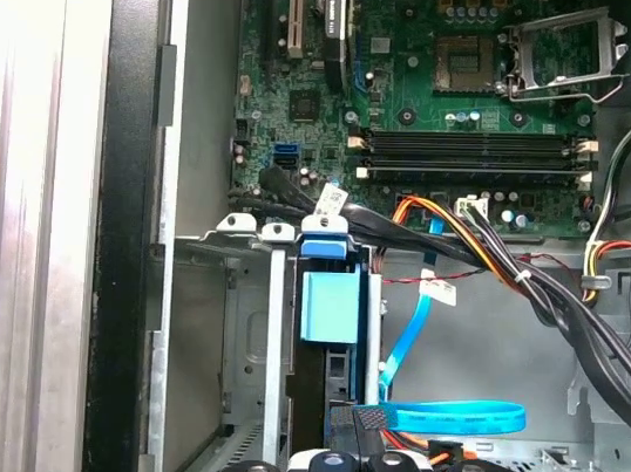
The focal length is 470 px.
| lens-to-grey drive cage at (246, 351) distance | 33.0 centimeters. |
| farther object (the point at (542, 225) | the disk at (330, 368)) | The point at (542, 225). |
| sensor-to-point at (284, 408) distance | 17.9 centimeters. |
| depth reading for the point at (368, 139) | 31.1 centimeters. |
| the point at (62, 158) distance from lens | 36.4 centimeters. |
